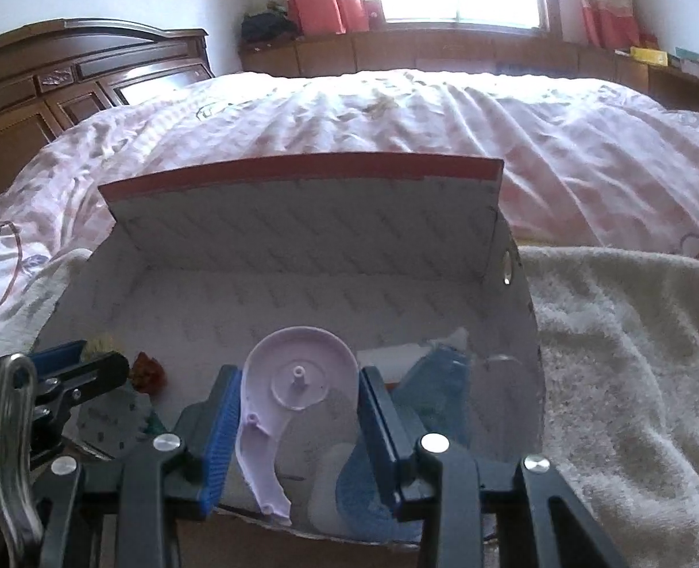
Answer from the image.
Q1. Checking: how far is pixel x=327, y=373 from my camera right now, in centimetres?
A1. 11.9

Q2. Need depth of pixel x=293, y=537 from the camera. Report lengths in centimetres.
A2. 12.7

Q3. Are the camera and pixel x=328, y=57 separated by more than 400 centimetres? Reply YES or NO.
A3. NO

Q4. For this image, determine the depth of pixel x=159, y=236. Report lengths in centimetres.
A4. 24.1

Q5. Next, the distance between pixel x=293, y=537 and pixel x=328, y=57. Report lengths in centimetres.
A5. 240.7

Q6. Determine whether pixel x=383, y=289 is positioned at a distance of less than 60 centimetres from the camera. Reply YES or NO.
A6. YES

